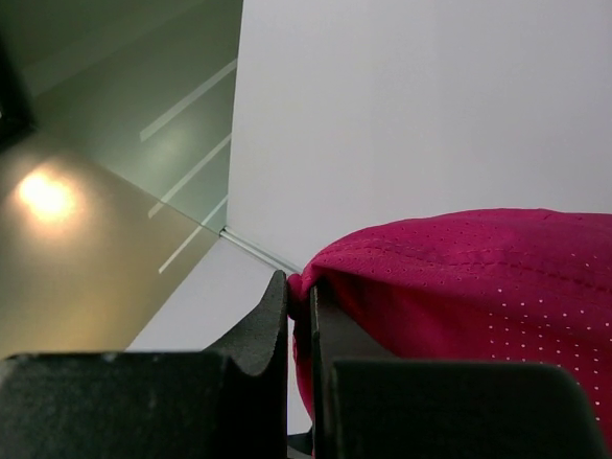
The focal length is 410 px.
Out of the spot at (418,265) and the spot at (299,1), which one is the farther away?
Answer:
The spot at (299,1)
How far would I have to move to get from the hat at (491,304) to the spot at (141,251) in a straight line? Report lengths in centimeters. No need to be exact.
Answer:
115 centimeters
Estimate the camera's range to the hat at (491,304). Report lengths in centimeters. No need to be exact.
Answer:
12 centimeters
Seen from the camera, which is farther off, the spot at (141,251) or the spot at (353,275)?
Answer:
The spot at (141,251)
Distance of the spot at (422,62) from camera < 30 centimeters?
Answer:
No
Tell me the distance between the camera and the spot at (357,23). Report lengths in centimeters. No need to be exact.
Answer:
56 centimeters
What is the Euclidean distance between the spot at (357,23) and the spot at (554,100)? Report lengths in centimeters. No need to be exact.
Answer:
28 centimeters
